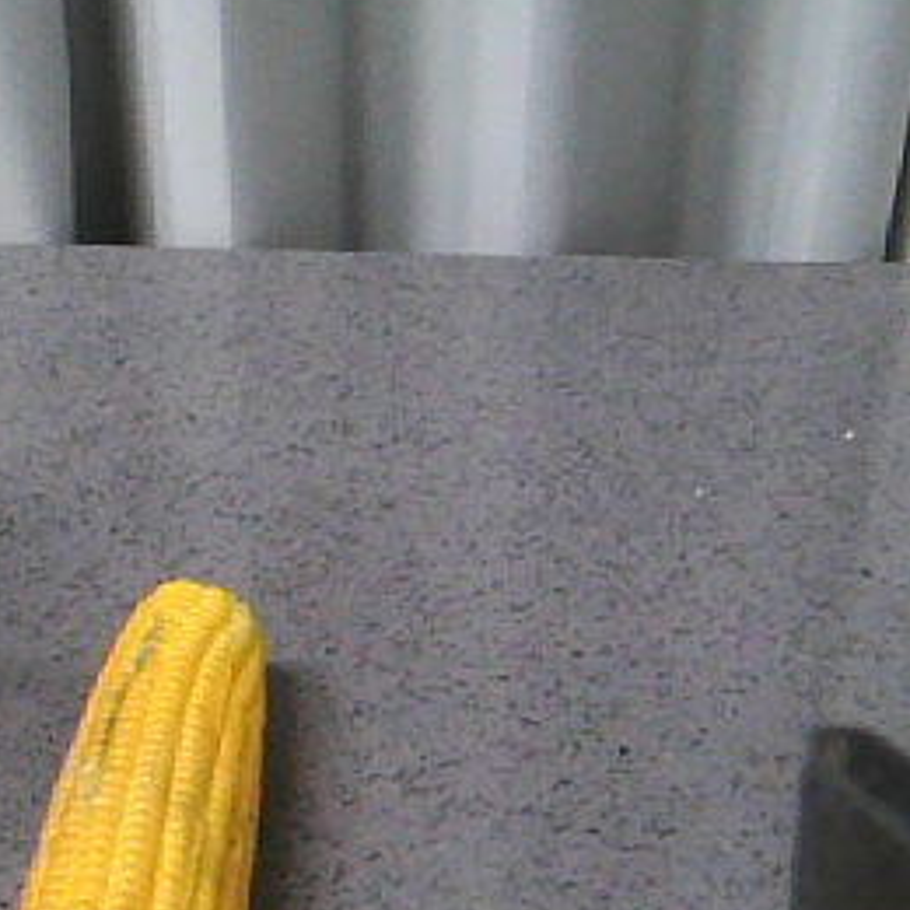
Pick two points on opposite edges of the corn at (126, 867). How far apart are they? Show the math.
Actual size ≈ 4.7 cm
Endpoints: (41, 846), (245, 897)
Size in pixels = √((245 − 41)² + (897 − 846)²) = 210 px
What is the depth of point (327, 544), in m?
0.545
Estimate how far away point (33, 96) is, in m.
0.716
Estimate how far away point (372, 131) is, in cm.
73.7
